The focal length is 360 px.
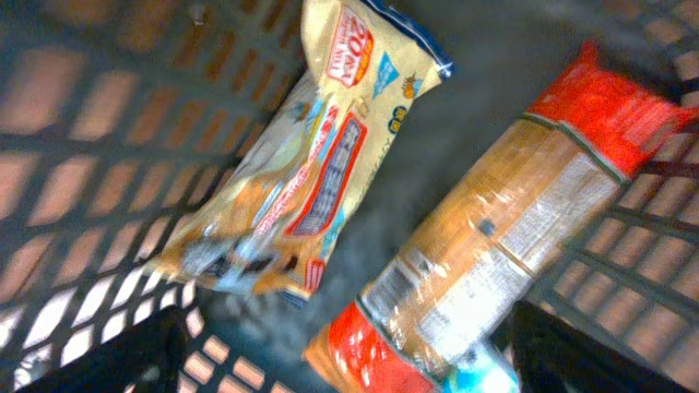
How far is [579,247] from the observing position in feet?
0.816

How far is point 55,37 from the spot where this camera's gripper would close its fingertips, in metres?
0.117

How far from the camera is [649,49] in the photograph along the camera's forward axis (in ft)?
0.747

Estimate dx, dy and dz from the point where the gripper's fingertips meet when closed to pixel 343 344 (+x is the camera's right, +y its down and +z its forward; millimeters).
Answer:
(-5, 69, 152)

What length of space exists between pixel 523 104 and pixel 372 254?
0.158 m

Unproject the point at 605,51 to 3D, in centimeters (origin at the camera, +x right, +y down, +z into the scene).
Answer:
(17.4, -10.0, 24.0)

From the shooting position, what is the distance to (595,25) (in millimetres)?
236

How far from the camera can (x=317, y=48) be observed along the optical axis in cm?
19.8

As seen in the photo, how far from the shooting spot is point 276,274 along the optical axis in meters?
0.242

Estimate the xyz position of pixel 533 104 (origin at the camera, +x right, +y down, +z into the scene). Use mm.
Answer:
(128, -66, 249)

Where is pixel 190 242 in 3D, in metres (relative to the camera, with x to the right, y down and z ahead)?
(-0.097, 0.027, 0.213)

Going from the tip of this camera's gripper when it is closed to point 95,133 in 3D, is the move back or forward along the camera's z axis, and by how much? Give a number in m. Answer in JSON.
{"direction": "forward", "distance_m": 0.035}

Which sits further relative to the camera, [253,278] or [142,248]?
[253,278]

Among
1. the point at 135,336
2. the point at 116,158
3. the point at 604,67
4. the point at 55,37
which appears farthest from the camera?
the point at 604,67

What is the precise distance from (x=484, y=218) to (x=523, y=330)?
0.157 m

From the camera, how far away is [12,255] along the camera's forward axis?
13.1 centimetres

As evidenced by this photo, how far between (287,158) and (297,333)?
6.47 inches

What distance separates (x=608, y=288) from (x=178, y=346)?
233 mm

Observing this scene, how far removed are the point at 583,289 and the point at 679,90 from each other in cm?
14.1

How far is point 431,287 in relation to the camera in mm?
236

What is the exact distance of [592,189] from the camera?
0.716 ft

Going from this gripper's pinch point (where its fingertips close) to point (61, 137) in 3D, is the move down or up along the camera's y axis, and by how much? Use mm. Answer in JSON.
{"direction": "up", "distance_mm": 54}

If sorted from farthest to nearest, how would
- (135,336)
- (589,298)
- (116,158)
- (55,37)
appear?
(589,298) → (116,158) → (55,37) → (135,336)

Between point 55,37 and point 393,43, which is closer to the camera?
point 55,37

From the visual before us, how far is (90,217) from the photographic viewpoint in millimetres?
152

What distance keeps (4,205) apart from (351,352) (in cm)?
20.2
